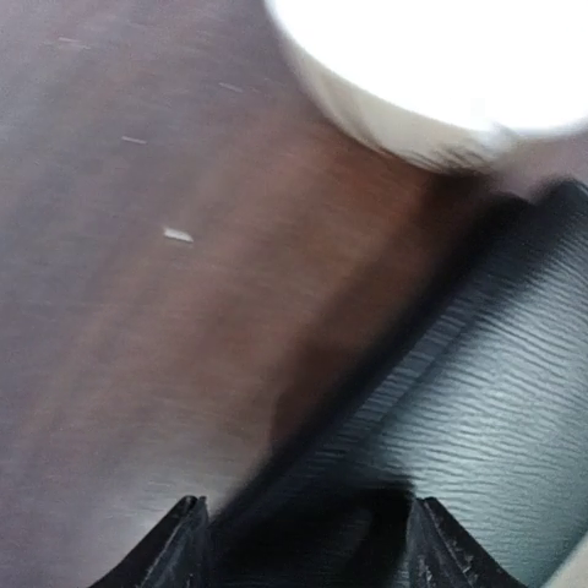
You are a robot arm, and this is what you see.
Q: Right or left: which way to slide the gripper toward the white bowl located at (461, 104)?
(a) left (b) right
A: (b)
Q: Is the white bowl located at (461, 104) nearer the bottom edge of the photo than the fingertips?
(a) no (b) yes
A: (a)
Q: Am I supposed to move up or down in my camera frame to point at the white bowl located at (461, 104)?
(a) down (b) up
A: (b)
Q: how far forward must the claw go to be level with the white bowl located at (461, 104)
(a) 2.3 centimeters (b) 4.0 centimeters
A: (b)
